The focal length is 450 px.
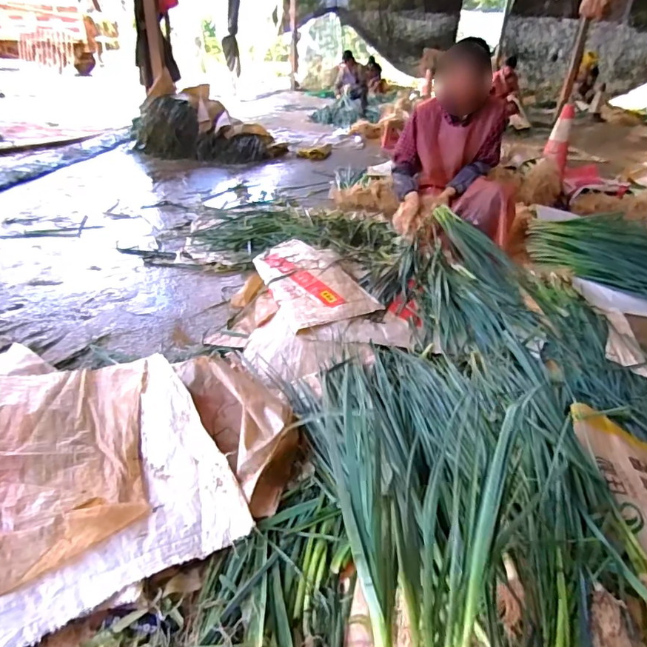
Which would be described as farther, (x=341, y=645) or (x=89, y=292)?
(x=89, y=292)

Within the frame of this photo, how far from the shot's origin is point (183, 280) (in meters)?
1.846

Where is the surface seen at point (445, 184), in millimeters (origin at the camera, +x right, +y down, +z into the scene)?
(534, -611, 1973)

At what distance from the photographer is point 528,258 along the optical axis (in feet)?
6.601

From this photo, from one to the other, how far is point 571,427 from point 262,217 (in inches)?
70.11

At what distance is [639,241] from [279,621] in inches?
83.85

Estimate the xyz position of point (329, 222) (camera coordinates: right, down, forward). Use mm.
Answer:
(27, -505, 2244)

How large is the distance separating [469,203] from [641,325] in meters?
0.820

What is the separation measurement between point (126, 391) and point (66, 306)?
2.690 ft

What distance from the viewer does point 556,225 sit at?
6.977 feet

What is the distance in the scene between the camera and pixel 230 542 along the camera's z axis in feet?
2.698

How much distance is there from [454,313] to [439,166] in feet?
2.674

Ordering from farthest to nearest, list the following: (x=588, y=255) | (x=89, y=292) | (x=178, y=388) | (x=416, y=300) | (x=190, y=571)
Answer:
(x=588, y=255), (x=89, y=292), (x=416, y=300), (x=178, y=388), (x=190, y=571)

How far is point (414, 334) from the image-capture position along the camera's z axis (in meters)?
1.432

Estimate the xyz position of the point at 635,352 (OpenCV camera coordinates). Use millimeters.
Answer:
(1041, 93, 1517)

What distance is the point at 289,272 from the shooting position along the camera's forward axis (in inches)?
62.29

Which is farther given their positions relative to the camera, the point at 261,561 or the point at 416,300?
the point at 416,300

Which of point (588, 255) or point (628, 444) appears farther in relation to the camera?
point (588, 255)

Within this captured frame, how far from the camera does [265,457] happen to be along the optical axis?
35.84 inches

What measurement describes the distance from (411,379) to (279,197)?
203.3 centimetres

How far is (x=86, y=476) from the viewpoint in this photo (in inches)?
33.98

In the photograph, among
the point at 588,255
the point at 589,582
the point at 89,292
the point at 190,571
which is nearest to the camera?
the point at 589,582

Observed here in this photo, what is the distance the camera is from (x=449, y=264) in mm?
1764
